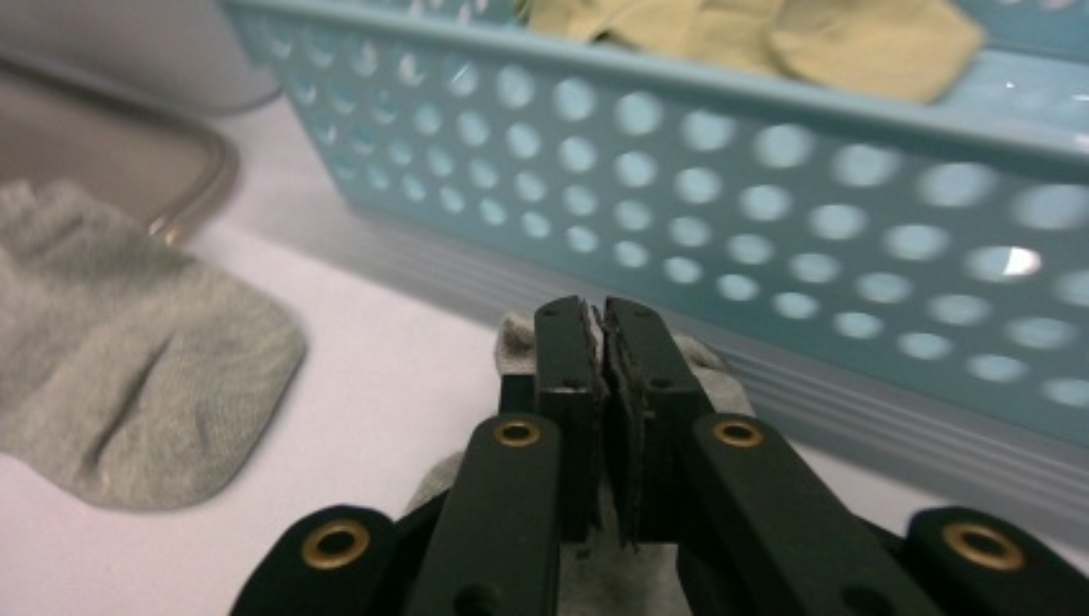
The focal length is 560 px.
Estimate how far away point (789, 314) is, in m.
0.15
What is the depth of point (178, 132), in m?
0.25
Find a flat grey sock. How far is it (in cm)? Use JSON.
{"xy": [116, 373], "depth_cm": 16.1}
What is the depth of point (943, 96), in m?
0.22
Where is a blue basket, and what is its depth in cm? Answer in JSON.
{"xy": [771, 165], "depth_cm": 11.3}
